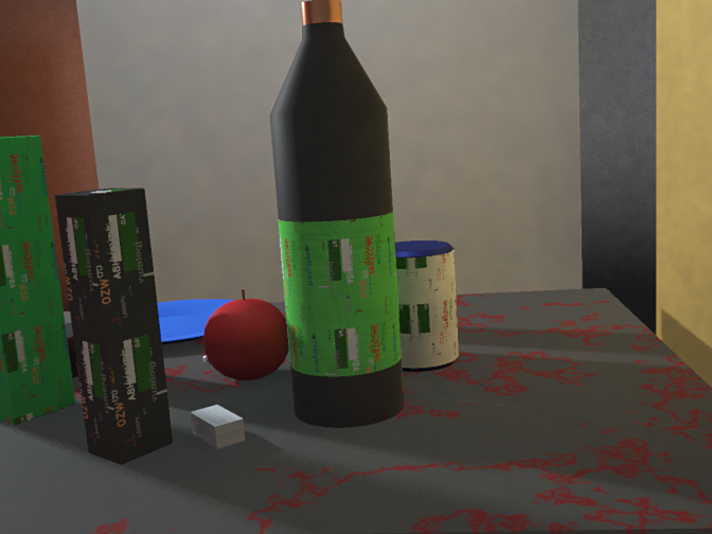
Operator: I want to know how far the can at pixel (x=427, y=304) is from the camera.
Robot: 694 millimeters
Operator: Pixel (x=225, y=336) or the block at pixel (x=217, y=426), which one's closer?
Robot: the block at pixel (x=217, y=426)
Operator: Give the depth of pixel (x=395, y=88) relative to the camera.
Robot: 1203 millimeters
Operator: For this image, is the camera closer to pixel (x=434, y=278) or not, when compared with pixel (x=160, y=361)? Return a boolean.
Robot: false
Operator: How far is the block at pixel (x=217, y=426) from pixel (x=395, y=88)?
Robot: 766 millimeters
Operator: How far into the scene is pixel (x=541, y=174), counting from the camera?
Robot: 1204 millimeters
